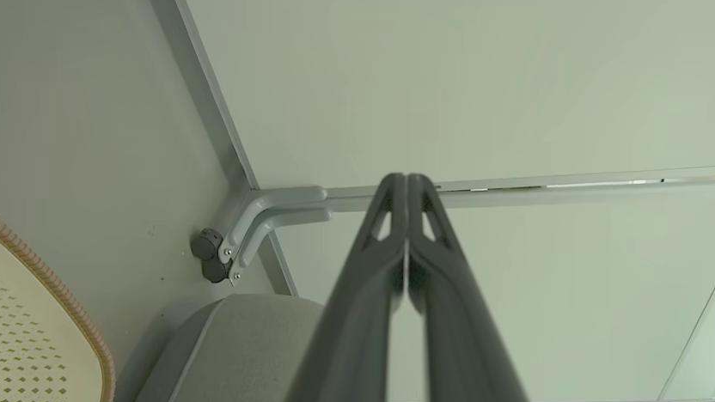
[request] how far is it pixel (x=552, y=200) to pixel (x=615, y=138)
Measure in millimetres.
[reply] 194 mm
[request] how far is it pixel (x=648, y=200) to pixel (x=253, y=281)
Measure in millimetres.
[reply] 961 mm
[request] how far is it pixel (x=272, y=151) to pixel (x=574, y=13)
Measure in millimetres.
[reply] 650 mm
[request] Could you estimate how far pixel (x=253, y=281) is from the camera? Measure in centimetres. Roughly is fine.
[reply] 110 cm
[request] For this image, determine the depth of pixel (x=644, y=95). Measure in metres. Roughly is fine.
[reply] 0.73 m
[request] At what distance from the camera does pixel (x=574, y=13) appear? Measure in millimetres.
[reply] 657 mm
